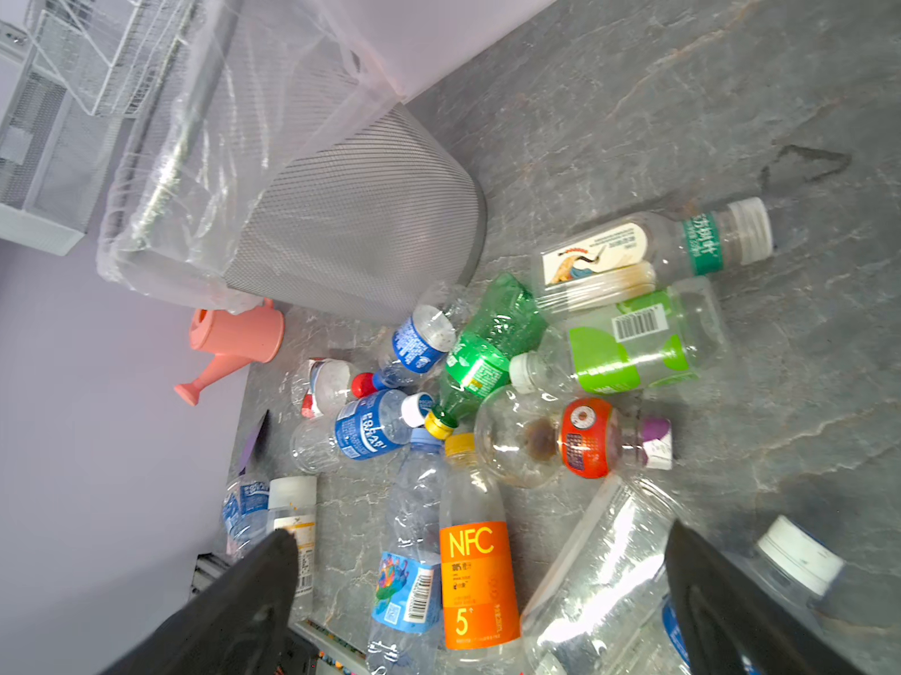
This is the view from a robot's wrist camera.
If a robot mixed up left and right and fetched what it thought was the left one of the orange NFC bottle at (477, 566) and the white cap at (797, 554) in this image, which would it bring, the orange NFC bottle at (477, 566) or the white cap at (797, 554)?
the white cap
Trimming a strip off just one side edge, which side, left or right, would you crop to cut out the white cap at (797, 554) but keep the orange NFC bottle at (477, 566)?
right
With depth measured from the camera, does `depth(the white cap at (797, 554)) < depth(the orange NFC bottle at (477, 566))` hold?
yes
